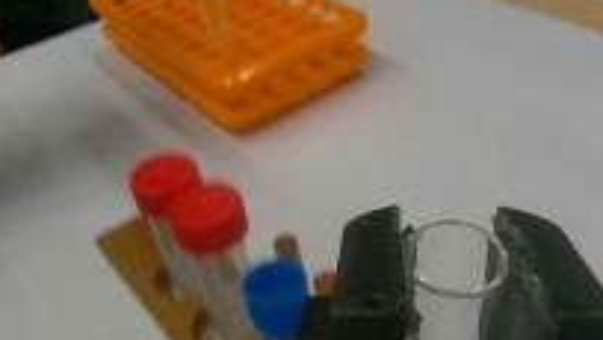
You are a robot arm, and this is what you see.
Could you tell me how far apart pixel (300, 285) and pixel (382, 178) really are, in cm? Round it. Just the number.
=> 24
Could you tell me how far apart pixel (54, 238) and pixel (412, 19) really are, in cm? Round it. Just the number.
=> 33
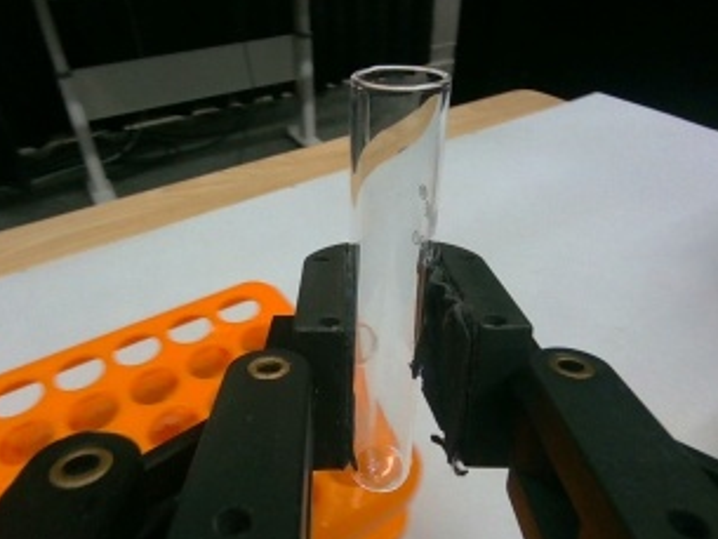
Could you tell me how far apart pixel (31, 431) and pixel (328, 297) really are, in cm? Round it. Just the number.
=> 15
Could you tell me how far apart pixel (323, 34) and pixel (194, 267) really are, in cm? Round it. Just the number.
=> 215
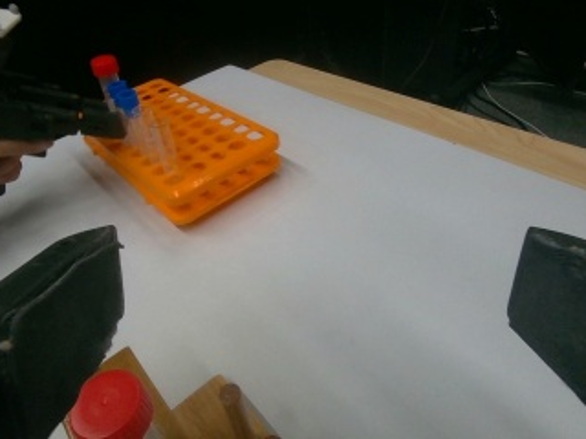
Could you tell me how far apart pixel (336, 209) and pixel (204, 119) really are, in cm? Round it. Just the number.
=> 17
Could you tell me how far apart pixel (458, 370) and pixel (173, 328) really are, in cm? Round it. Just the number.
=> 19
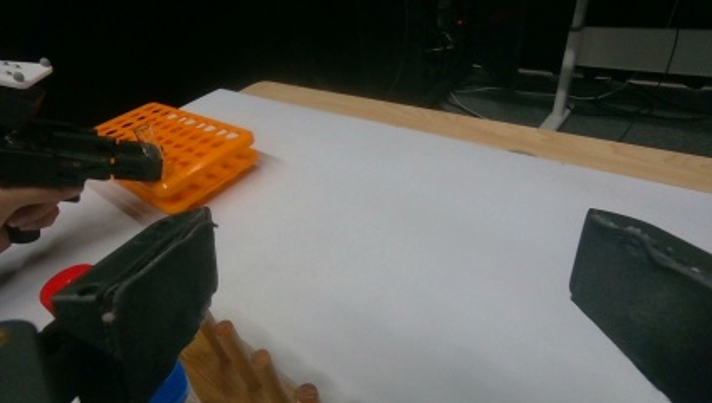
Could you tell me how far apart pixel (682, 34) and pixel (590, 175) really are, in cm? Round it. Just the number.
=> 135
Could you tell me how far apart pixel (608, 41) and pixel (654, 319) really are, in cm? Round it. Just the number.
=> 170
